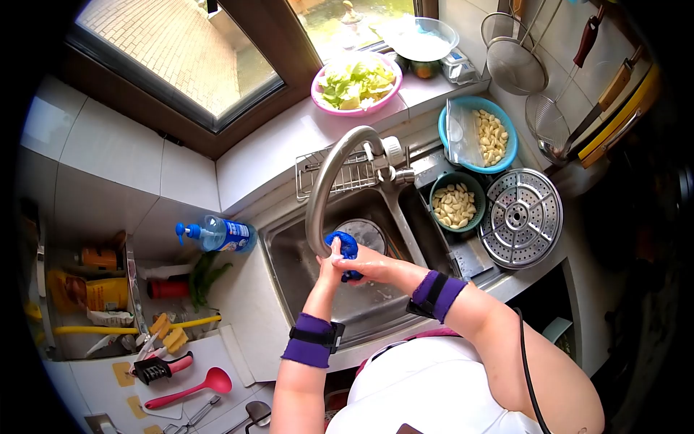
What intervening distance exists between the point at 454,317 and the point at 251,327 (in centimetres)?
62.1

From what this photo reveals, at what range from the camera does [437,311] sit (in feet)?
1.145

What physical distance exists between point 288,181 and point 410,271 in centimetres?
40.3

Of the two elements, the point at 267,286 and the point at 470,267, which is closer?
the point at 470,267

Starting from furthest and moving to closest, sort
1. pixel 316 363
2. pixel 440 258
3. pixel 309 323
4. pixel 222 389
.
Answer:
pixel 440 258 > pixel 222 389 > pixel 309 323 > pixel 316 363

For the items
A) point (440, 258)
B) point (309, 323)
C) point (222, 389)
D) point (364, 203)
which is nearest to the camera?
point (309, 323)

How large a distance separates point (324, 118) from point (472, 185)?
1.537ft

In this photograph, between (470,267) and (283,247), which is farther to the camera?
(283,247)

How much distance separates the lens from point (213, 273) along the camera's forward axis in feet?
2.205

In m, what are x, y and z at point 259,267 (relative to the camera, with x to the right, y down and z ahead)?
(-0.294, 0.145, 0.641)

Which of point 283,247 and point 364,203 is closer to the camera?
point 283,247

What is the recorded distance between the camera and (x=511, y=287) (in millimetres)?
457

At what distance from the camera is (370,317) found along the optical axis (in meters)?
0.709

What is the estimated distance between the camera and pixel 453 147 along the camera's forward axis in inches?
19.14

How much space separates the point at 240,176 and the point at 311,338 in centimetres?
49.2

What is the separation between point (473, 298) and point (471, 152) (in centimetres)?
36.5

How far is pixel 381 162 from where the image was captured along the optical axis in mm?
423

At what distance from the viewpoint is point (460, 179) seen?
0.597 metres

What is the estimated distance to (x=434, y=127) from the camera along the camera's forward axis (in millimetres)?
572

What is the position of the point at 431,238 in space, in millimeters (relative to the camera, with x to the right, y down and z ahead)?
(276, 63, 761)

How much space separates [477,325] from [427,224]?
0.520 m

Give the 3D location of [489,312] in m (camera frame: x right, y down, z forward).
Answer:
(0.216, 0.146, 0.284)

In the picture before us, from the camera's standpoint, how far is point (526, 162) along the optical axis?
465mm
